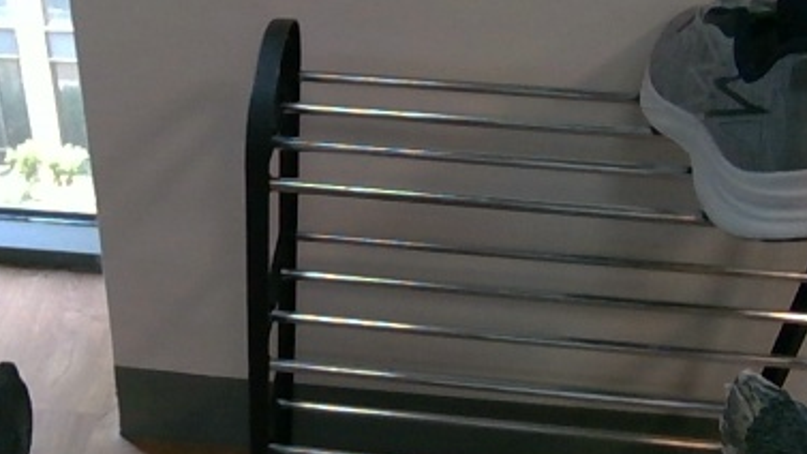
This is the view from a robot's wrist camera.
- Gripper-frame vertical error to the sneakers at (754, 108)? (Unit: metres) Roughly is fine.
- You'd move 0.11 metres down.
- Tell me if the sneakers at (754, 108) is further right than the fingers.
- yes
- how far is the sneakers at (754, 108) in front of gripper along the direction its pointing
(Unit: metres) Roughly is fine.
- The sneakers at (754, 108): 0.35 metres.
